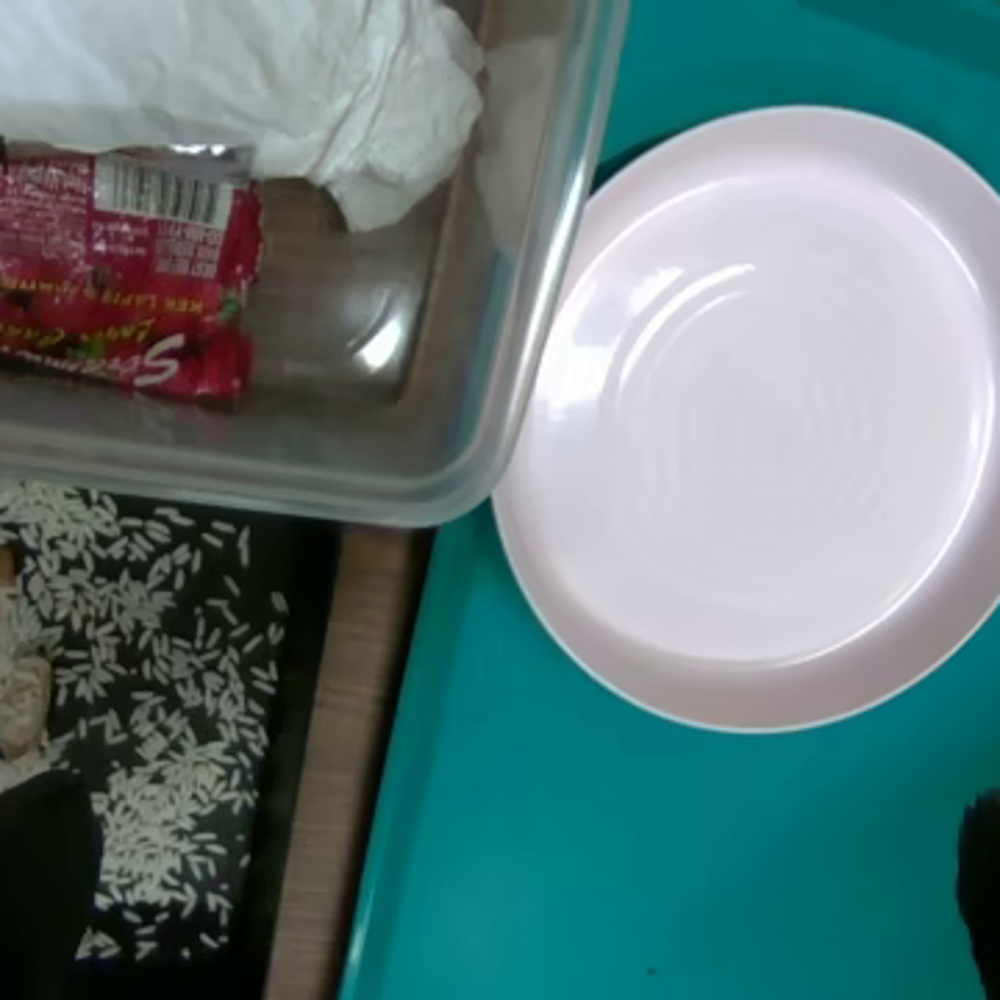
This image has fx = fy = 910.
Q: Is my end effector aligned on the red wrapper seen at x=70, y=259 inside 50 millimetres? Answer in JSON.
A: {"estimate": false}
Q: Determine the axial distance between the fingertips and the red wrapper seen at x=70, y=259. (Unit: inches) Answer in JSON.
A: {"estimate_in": 6.2}
